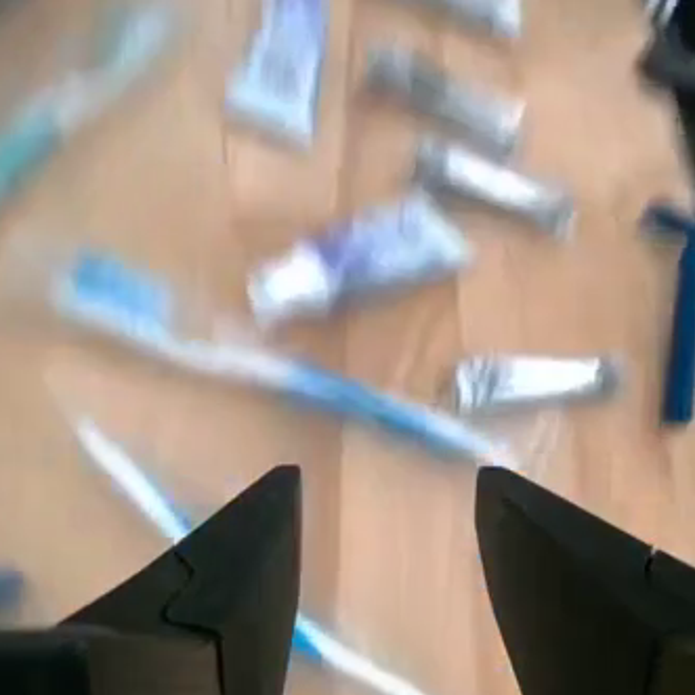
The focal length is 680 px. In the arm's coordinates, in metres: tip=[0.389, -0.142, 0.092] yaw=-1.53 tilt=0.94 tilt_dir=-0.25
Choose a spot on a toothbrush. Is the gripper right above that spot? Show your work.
Toothbrush: at (318, 647)
Where the gripper would land: (247, 619)
Gap right in the picture: about 0.020 m
Gap up in the picture: about -0.006 m
Picture right, in the arm's axes = (cos(yaw), sin(yaw)) = (cos(-1.53), sin(-1.53)) = (0.041, -0.999)
Picture up, in the arm's axes = (-sin(yaw), cos(yaw)) = (0.999, 0.041)
Move = gap right * picture right + gap up * picture up = 0.020 * (0.041, -0.999) + (-0.006) * (0.999, 0.041) = (-0.005, -0.020) m
Goal = tip + move = (0.389, -0.142) + (-0.005, -0.020) = (0.384, -0.162) m
Distance to move = sqrt((-0.005)^2 + (-0.020)^2) = 0.021 m
Lined up (within 0.02 m)? 0.021 >= 0.02, so no
